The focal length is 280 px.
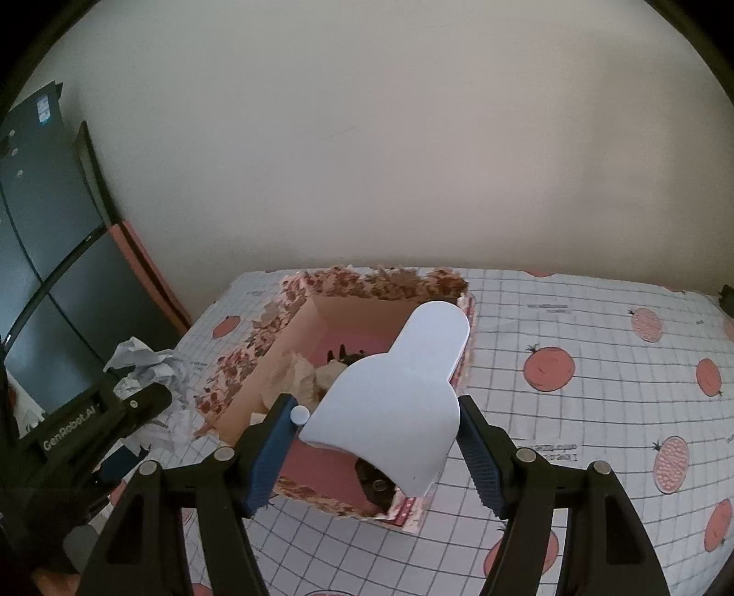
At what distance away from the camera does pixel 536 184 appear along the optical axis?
1.183 feet

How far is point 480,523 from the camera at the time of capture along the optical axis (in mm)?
196

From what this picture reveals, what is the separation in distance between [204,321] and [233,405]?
39.8 centimetres

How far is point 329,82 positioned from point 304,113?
3.17 inches

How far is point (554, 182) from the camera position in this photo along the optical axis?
1.121 feet

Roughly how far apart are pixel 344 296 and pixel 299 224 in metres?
0.342

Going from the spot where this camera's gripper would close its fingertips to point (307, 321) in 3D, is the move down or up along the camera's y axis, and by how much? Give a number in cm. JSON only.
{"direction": "up", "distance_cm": 3.9}

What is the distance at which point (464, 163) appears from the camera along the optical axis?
1.277 feet

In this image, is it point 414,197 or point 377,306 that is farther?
point 414,197

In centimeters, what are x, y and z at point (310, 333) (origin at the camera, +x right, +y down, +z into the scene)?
(-8.7, 1.5, 39.7)

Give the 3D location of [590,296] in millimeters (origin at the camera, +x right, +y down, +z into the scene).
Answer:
(336, -41, 338)

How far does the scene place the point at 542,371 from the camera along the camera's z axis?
0.289 m

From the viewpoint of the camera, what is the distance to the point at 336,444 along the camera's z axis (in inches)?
3.76

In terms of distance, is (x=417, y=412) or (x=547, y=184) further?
(x=547, y=184)

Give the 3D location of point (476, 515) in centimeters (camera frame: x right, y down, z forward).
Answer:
(9.6, 17.7, 20.4)

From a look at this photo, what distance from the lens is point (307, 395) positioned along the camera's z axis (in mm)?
309

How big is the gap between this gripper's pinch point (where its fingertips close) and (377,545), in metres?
0.188

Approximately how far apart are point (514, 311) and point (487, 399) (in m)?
0.147

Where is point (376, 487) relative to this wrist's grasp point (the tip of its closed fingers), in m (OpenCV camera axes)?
(0.003, 0.090, 0.063)

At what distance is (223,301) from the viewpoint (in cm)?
63.3

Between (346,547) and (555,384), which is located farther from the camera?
(555,384)

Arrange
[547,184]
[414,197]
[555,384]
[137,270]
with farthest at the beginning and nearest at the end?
1. [137,270]
2. [414,197]
3. [547,184]
4. [555,384]

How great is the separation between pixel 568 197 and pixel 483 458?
464mm

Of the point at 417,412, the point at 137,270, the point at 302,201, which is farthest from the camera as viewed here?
the point at 137,270

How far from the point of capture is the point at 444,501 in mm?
223

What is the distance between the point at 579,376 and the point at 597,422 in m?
0.064

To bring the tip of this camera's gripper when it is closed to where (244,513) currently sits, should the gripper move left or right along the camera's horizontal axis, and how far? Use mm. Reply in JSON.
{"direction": "left", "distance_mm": 36}
